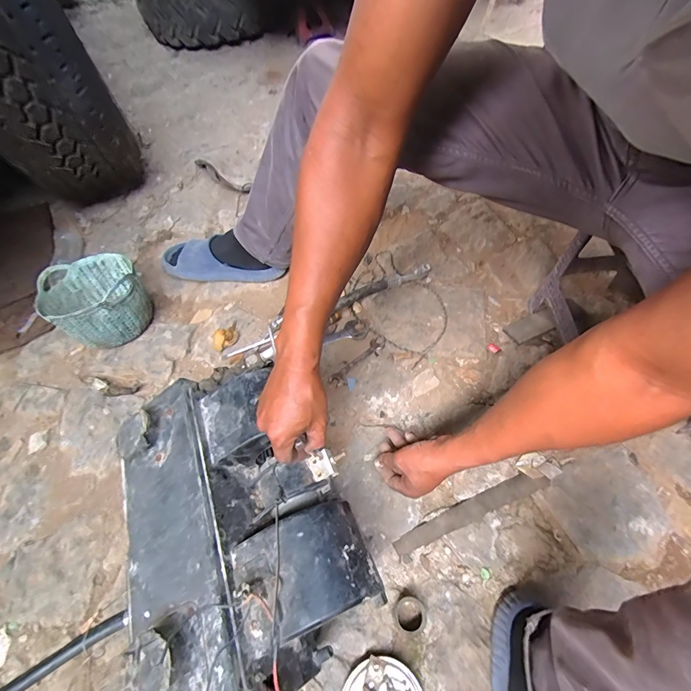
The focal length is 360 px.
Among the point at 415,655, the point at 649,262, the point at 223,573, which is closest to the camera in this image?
the point at 649,262

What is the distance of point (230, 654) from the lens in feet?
1.125

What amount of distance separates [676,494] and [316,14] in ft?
6.330

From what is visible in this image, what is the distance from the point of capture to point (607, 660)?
0.279 m

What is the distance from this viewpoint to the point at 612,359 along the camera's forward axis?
27.7cm

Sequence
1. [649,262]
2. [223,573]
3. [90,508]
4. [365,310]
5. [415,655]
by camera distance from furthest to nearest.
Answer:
[365,310]
[90,508]
[415,655]
[223,573]
[649,262]

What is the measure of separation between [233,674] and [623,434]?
41.1cm

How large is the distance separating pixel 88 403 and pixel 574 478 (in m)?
0.875

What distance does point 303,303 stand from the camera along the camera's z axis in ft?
1.239

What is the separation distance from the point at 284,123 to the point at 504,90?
31.1 cm

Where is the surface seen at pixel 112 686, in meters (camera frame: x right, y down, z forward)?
(-0.307, 0.449, 0.469)

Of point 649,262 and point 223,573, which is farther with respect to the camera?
point 223,573

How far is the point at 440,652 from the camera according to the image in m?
0.453

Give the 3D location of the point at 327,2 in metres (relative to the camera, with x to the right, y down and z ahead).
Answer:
(-0.071, -1.367, 1.422)

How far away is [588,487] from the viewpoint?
554mm

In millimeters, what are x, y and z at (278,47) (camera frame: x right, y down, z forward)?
(-285, -1277, 1527)

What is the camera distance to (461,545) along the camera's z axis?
1.714 ft

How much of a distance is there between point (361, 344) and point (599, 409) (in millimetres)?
490

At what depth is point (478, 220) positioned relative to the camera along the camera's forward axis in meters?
0.893

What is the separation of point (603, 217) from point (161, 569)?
24.53 inches

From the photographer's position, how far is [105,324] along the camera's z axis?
2.282 feet

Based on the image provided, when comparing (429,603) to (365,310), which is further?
(365,310)
